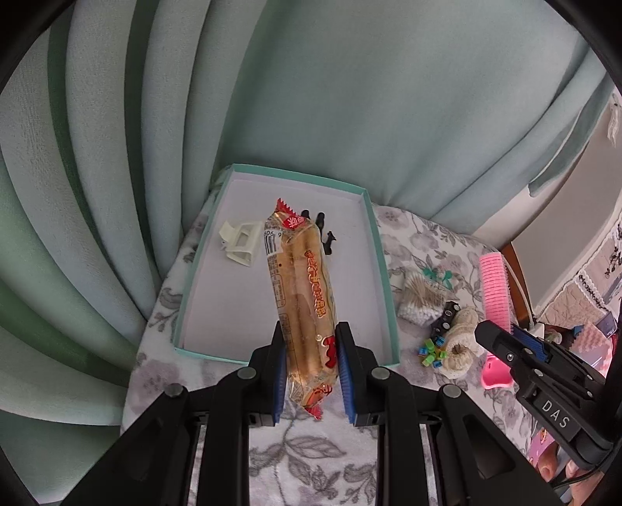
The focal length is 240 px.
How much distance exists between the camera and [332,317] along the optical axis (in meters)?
0.108

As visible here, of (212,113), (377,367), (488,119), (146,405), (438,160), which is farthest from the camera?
(438,160)

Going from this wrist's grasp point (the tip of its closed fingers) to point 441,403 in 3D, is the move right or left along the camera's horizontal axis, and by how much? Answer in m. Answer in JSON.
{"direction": "right", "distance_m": 0.044}

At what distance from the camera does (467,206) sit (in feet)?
1.272

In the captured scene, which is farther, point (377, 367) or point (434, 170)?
point (434, 170)

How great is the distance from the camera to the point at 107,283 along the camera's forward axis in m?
0.148

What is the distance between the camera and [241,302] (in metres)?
0.257

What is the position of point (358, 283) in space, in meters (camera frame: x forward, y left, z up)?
(0.312, -0.063, -0.021)

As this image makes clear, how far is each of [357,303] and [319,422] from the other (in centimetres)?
15.1

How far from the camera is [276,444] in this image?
0.599 ft

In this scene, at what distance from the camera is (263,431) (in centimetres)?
18.7

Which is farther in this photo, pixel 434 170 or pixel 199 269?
pixel 434 170

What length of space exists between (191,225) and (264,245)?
11.0cm

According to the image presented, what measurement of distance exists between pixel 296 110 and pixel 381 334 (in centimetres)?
32.3

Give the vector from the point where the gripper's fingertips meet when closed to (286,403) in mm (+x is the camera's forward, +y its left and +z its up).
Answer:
(80, 23, -100)

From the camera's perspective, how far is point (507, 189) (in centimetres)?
32.3

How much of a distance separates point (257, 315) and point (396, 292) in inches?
7.64

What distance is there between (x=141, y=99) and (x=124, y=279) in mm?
162

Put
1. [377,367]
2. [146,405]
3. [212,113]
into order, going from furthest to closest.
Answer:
[212,113], [146,405], [377,367]

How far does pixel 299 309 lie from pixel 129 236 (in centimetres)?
16.2

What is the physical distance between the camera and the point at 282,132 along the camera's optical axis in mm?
318

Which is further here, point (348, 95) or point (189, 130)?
point (348, 95)

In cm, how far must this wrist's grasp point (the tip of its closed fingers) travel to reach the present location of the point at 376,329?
17.5

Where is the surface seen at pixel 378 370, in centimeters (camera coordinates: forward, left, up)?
(8.0, -2.5, -3.8)

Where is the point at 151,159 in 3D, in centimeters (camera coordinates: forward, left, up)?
(15.4, 13.5, 9.2)

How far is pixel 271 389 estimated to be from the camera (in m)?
0.074

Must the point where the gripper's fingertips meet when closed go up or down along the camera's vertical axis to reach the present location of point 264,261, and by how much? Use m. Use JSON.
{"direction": "up", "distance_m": 0.042}
